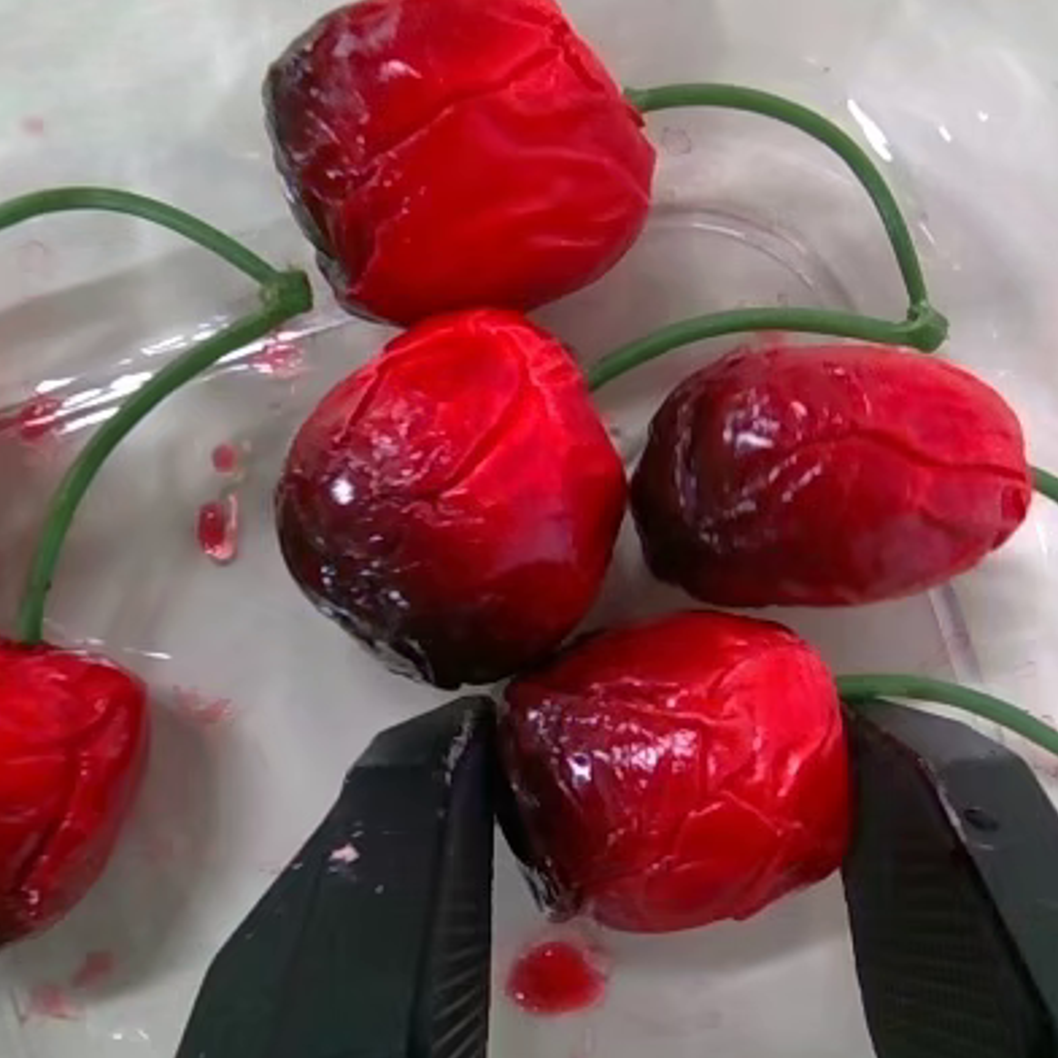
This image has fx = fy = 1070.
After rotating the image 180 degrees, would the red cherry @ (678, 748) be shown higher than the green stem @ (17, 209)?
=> yes
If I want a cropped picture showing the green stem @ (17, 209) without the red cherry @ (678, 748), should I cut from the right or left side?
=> right
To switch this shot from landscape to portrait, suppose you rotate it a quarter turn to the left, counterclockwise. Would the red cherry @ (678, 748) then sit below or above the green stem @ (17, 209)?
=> above
